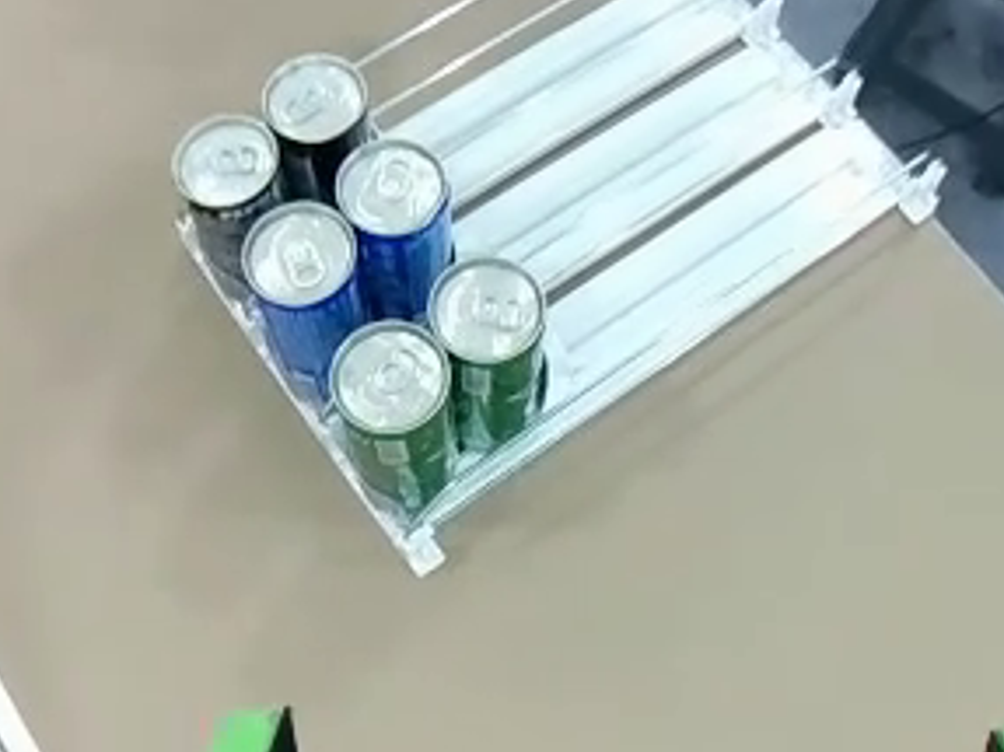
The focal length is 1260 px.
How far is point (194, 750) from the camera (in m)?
0.606
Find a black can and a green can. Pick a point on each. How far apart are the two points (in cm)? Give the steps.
Black can: pixel (320, 96), depth ~ 59.9 cm
Green can: pixel (491, 313), depth ~ 54.9 cm
Offset across the image ~ 14.5 cm
Depth offset = 59.9 - 54.9 = 5.0 cm
Distance = sqrt(offset across the image**2 + depth offset**2) = sqrt(14.5**2 + 5.0**2) = 15.3 cm
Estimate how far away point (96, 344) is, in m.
0.677
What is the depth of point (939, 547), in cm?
67.7
